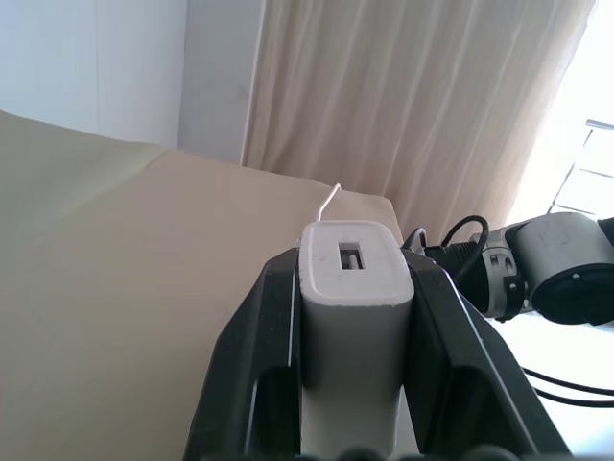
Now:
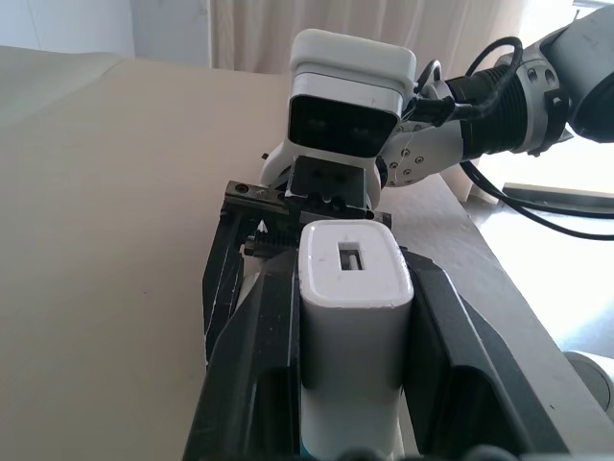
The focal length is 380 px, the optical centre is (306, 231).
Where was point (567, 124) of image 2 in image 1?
[526, 300]
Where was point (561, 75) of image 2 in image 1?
[520, 262]
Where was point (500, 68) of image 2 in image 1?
[470, 245]
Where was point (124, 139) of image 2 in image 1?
[152, 247]
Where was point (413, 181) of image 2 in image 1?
hidden
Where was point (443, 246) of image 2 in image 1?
hidden
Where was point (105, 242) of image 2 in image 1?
[120, 357]
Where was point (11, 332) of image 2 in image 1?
[30, 442]
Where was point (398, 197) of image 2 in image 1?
hidden
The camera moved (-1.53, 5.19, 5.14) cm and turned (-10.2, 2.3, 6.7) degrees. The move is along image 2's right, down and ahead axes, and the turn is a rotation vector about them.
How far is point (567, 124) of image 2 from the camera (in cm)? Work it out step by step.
In image 1: (526, 300)
Lens distortion: small
With the camera's turn undone = (526, 300) rotated by (10.2, -2.3, -6.7) degrees = (506, 207)
Shift in y = 207 - 124 = 83 px
Pixels from centre = 207 - 231 = -24 px
Depth = (focal length · move down - pixels from centre · move ahead) / shift = (380 · 5.19 - (-24) · 5.14) / 83 = (1972.2 - (-123.36)) / 83 = 2095.56 / 83 = 25.2 cm
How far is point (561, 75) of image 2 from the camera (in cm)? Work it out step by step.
In image 1: (520, 262)
Lens distortion: small
With the camera's turn undone = (520, 262) rotated by (10.2, -2.3, -6.7) degrees = (500, 170)
Shift in y = 170 - 75 = 95 px
Pixels from centre = 170 - 231 = -61 px
Depth = (focal length · move down - pixels from centre · move ahead) / shift = (380 · 5.19 - (-61) · 5.14) / 95 = (1972.2 - (-313.54)) / 95 = 2285.74 / 95 = 24.1 cm
